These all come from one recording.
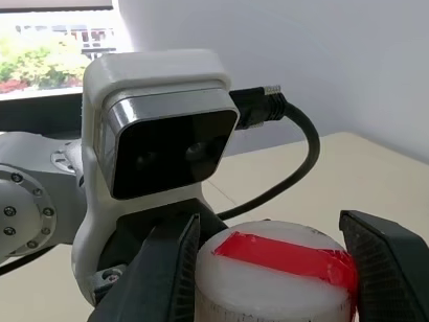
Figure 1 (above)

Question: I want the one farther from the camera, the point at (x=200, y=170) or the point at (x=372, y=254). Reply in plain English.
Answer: Of the point at (x=200, y=170) and the point at (x=372, y=254), the more distant from the viewpoint is the point at (x=200, y=170).

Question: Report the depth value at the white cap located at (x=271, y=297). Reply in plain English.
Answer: Looking through the camera, the white cap located at (x=271, y=297) is about 8.0 cm away.

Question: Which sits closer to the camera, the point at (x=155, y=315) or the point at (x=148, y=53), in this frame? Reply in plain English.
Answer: Of the point at (x=155, y=315) and the point at (x=148, y=53), nearest the camera position is the point at (x=155, y=315).

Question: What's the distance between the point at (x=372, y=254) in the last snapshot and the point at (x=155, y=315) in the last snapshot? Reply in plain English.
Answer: The estimated distance from the point at (x=155, y=315) in the last snapshot to the point at (x=372, y=254) in the last snapshot is 4.4 cm.

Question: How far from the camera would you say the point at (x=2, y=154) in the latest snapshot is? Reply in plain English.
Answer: Along the camera's viewing axis, the point at (x=2, y=154) in the latest snapshot is 21.5 cm out.

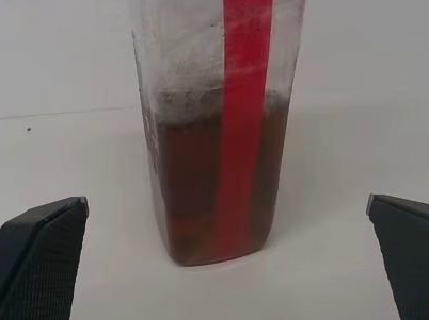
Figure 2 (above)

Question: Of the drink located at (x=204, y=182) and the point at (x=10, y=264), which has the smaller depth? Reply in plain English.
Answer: Between the point at (x=10, y=264) and the drink located at (x=204, y=182), the nearer to the camera turns out to be the point at (x=10, y=264).

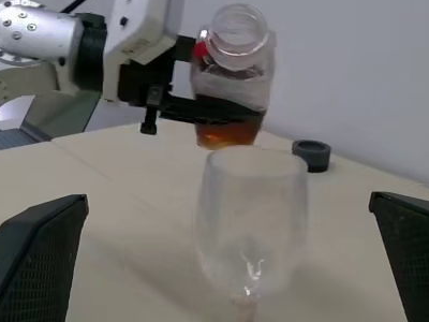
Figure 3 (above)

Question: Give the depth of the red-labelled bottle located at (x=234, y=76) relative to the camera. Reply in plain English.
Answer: From the viewpoint of this photo, the red-labelled bottle located at (x=234, y=76) is 28.2 cm away.

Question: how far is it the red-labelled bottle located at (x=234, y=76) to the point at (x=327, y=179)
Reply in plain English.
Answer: Between the red-labelled bottle located at (x=234, y=76) and the point at (x=327, y=179), the distance is 39.3 cm.

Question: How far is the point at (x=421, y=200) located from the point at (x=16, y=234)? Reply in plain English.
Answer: The point at (x=421, y=200) and the point at (x=16, y=234) are 8.2 cm apart.

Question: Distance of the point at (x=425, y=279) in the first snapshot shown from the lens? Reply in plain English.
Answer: Along the camera's viewing axis, the point at (x=425, y=279) in the first snapshot shown is 6.5 cm out.

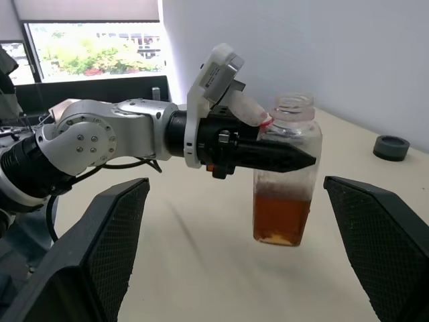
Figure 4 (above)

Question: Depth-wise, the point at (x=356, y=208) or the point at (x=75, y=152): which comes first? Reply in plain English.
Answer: Between the point at (x=356, y=208) and the point at (x=75, y=152), the lens is nearest to the point at (x=356, y=208).

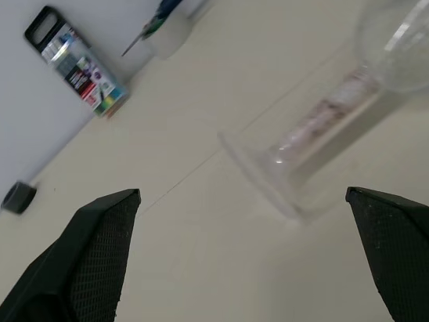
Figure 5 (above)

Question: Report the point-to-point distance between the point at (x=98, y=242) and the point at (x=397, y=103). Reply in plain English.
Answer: Taking depth into account, the point at (x=98, y=242) and the point at (x=397, y=103) are 19.7 cm apart.

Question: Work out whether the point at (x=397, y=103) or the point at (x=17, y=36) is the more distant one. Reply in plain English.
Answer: Measured from the camera, the farther of the point at (x=397, y=103) and the point at (x=17, y=36) is the point at (x=17, y=36).

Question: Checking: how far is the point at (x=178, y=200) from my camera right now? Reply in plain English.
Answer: The distance between the lens and the point at (x=178, y=200) is 29.6 cm.

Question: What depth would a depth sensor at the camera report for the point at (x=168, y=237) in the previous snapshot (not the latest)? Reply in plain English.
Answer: By my estimate, the point at (x=168, y=237) in the previous snapshot (not the latest) is 37.0 cm from the camera.

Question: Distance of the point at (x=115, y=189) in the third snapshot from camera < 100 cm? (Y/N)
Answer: Y

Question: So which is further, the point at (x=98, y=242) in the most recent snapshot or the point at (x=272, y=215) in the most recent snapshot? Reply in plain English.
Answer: Comparing the point at (x=98, y=242) in the most recent snapshot with the point at (x=272, y=215) in the most recent snapshot, the object at greater depth is the point at (x=272, y=215) in the most recent snapshot.

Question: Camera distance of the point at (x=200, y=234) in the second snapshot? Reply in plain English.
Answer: The distance between the lens and the point at (x=200, y=234) in the second snapshot is 14.8 cm.

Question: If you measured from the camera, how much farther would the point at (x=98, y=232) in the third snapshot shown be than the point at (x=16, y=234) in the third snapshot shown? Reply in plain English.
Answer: With the point at (x=16, y=234) in the third snapshot shown set to zero depth, the point at (x=98, y=232) in the third snapshot shown sits at 39.3 cm.

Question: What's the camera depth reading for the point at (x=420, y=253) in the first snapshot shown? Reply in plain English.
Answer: The depth of the point at (x=420, y=253) in the first snapshot shown is 7.1 cm.

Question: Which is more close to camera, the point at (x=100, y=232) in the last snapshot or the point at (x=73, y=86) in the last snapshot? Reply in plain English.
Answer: Between the point at (x=100, y=232) in the last snapshot and the point at (x=73, y=86) in the last snapshot, the one closer to the camera is the point at (x=100, y=232) in the last snapshot.

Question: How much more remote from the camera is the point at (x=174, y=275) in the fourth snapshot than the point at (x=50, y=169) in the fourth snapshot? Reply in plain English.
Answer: Relative to the camera, the point at (x=174, y=275) in the fourth snapshot is deeper than the point at (x=50, y=169) in the fourth snapshot by 6.6 cm.

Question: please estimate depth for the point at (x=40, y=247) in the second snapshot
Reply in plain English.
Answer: The point at (x=40, y=247) in the second snapshot appears at a camera distance of 7.2 cm.

